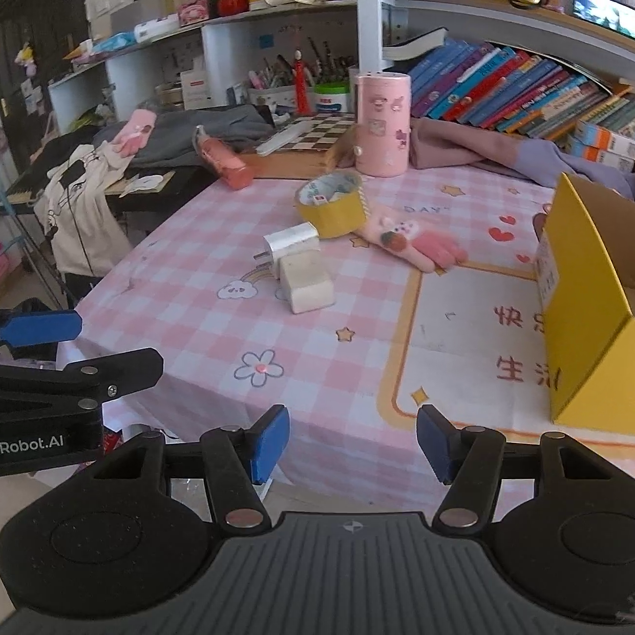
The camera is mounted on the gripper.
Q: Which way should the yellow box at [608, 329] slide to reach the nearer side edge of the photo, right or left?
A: right
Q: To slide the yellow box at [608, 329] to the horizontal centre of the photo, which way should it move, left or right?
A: left
